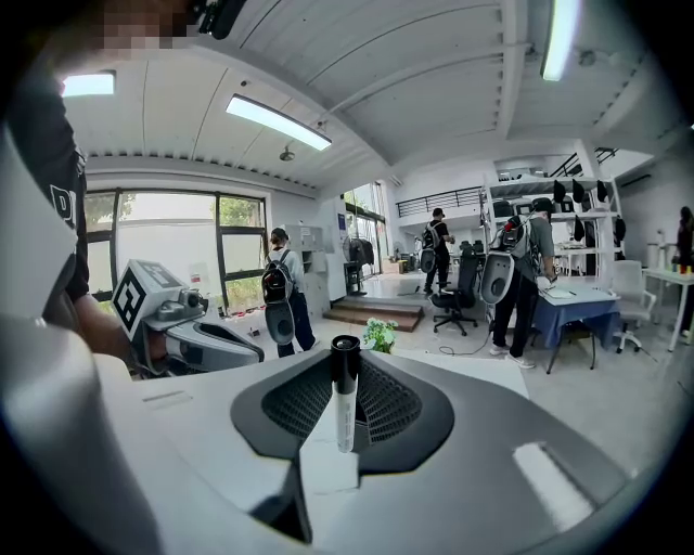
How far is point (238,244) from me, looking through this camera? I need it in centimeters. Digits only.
262.7
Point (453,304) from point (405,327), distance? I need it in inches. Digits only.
29.4
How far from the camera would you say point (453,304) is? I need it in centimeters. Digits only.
192.0
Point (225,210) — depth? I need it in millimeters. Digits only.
2402
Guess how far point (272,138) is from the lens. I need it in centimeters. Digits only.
171.3
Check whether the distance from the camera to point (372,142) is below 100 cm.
Nope
